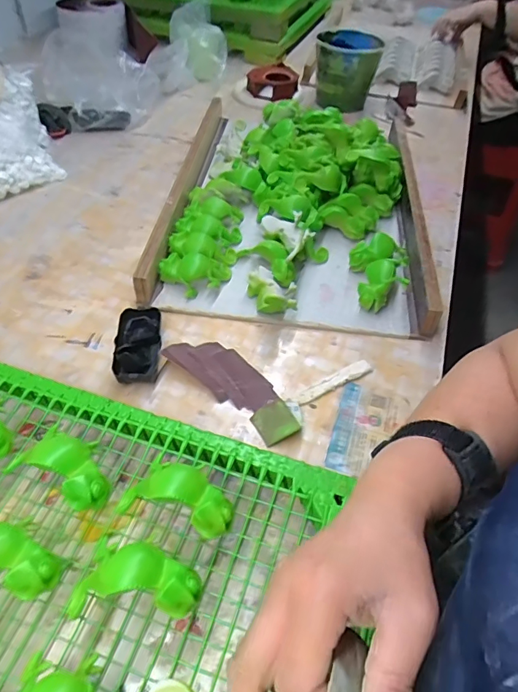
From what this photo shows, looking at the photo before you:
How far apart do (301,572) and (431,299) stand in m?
0.464

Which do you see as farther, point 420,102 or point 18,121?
point 420,102

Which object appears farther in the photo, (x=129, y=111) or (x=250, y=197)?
(x=129, y=111)

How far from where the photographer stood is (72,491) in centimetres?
38.0

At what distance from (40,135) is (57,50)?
0.383m

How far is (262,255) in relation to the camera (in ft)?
2.215

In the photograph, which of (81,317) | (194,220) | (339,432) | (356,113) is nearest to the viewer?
(339,432)

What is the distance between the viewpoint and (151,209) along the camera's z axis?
2.529 ft

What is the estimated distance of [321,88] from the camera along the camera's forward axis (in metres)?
1.044

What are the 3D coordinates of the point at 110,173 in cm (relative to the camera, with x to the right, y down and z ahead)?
(-27.1, -31.4, 84.6)

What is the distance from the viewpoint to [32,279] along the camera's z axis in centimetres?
66.0

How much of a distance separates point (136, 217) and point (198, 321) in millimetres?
250

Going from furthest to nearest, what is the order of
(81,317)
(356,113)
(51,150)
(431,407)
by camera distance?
1. (356,113)
2. (51,150)
3. (81,317)
4. (431,407)

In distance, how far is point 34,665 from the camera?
0.321 m

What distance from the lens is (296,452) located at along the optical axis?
50.4 centimetres

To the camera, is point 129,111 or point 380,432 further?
point 129,111

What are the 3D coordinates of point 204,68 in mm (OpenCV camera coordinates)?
(-123, -630, 1054)

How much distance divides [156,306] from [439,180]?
628mm

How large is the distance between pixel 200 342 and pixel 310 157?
358mm

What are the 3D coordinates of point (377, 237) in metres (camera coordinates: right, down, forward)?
(0.177, -0.161, 0.690)

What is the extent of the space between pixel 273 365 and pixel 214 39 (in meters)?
0.851

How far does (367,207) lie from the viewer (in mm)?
770

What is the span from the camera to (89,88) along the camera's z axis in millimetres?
951
